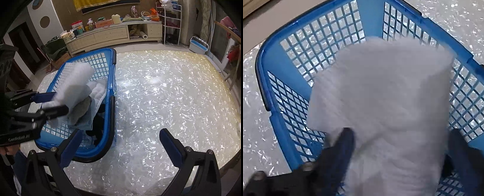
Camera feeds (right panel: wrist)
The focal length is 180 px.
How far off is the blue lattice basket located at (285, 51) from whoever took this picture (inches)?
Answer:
7.8 inches
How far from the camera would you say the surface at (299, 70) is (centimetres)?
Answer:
23.8 centimetres
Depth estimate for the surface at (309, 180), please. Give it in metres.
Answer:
0.076 metres
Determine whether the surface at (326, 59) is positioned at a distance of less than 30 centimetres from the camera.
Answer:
yep
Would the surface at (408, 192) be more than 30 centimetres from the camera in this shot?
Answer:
nope
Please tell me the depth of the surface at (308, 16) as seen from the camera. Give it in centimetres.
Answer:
18.9 centimetres
